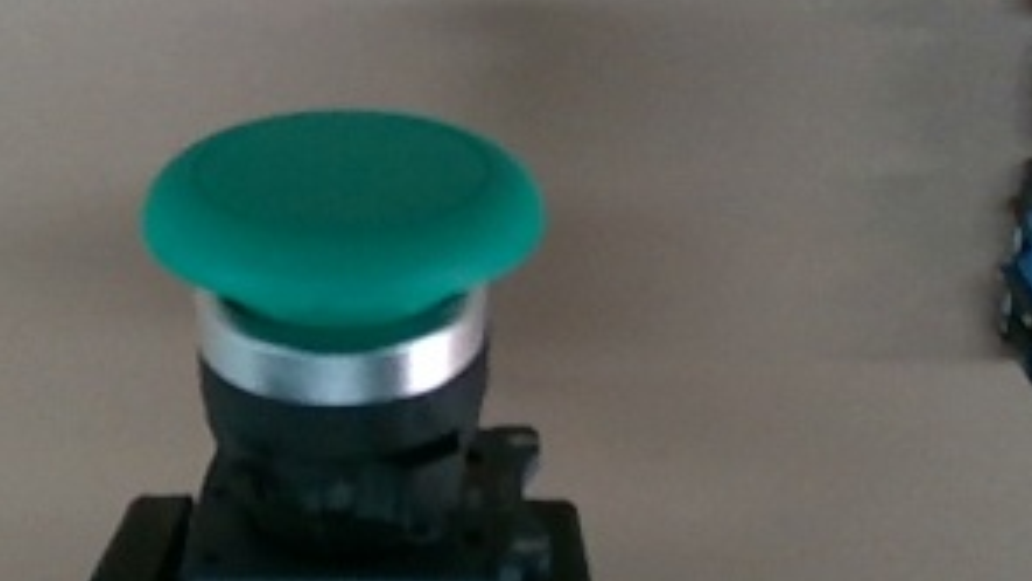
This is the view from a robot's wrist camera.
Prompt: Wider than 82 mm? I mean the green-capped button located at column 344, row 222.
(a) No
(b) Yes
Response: a

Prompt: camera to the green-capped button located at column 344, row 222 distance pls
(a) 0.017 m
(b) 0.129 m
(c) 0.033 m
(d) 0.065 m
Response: b

